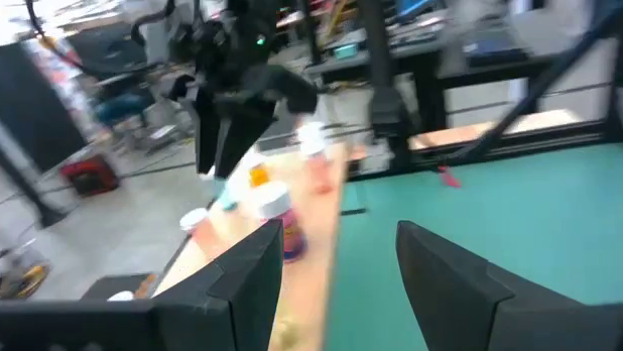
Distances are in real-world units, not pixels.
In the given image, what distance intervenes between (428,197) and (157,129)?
171.38 inches

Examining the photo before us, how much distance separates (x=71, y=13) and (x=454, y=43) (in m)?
4.499

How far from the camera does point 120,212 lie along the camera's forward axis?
9.856 feet

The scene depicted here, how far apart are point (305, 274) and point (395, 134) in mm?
386

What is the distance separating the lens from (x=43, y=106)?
12.557 feet

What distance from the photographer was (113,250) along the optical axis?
8.022 ft

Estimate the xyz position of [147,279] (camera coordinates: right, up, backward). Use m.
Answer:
(-1.021, -0.651, -2.020)

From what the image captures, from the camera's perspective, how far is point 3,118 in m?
3.483

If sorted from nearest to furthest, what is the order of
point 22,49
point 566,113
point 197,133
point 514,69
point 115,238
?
1. point 197,133
2. point 566,113
3. point 514,69
4. point 115,238
5. point 22,49

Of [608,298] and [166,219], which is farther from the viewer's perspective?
[166,219]

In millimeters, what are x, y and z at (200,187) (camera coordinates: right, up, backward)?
(-1015, -106, -2974)

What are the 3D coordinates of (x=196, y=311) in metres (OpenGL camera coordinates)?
(-0.016, -0.018, -0.044)

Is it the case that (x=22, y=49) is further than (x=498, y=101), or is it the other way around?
(x=22, y=49)

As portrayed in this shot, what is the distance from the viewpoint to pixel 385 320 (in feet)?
1.358

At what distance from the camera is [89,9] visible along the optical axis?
12.474 feet

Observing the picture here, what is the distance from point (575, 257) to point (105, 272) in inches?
101.72

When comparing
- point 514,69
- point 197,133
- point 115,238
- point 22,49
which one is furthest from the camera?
point 22,49

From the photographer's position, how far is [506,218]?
0.496m

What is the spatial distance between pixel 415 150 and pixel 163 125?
425.7 centimetres

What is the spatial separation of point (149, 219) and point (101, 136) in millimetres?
2293

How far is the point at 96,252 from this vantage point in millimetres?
2492

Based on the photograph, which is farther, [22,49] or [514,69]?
[22,49]

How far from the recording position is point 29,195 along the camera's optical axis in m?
3.242
